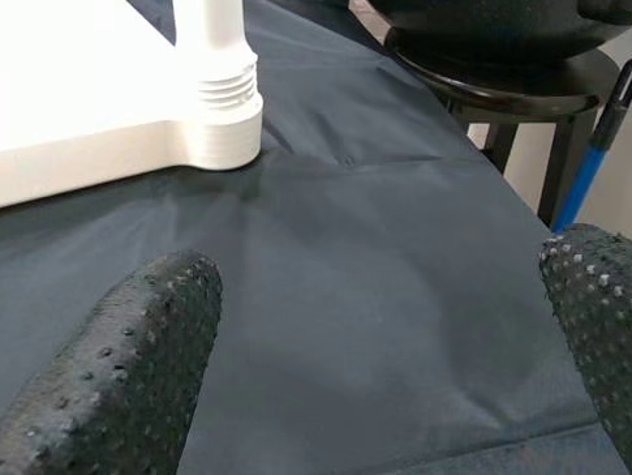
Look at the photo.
is the spot at (253,429) closer than 50 centimetres to the camera
[A] No [B] Yes
[B]

Estimate how far from the lens the spot at (150,360) is.
[A] 7.2 centimetres [B] 14.5 centimetres
[A]

How far do you reckon the spot at (150,167) is from the spot at (253,429)?
[A] 17.9 centimetres [B] 31.6 centimetres [C] 55.6 centimetres
[A]

Now determine: the spot at (150,167) or the spot at (355,11), which is farther from the camera?
[A] the spot at (150,167) [B] the spot at (355,11)
[B]

From this vantage point, how far off is the spot at (567,150)?
[A] 61.6 centimetres [B] 32.7 centimetres [C] 116.0 centimetres
[A]

